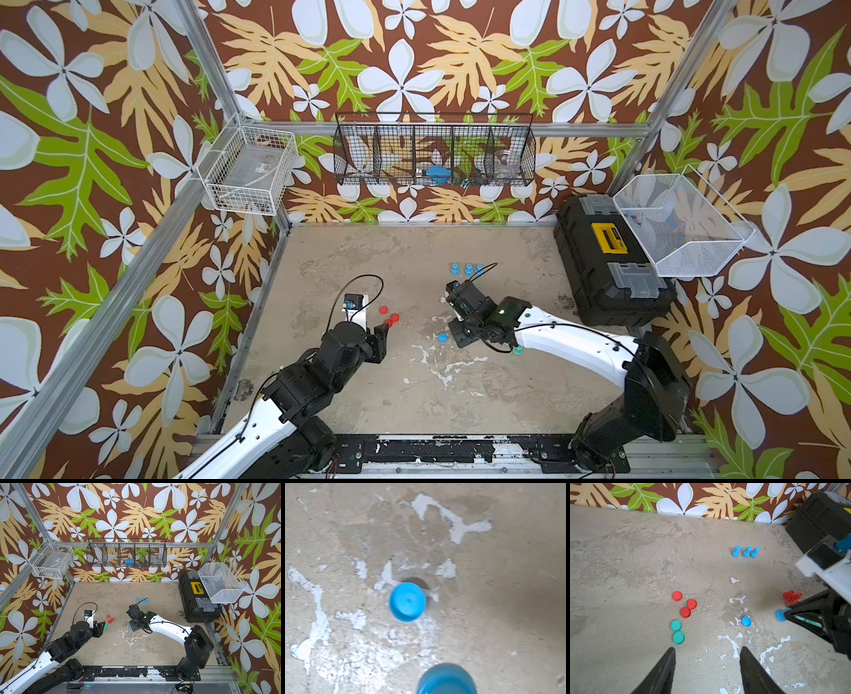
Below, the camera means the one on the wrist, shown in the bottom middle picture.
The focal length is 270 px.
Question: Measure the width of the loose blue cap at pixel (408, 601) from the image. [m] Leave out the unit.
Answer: 0.027

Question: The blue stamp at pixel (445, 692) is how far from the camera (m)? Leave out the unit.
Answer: 0.099

